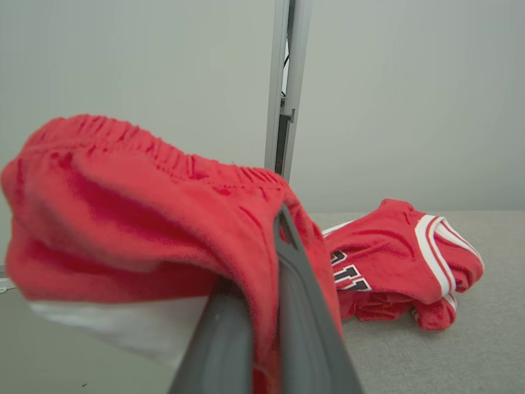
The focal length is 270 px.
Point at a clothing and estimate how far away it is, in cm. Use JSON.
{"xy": [406, 261], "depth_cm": 24.2}
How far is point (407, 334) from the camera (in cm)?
25.5
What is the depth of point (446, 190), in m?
0.87
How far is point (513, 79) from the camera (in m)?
0.73
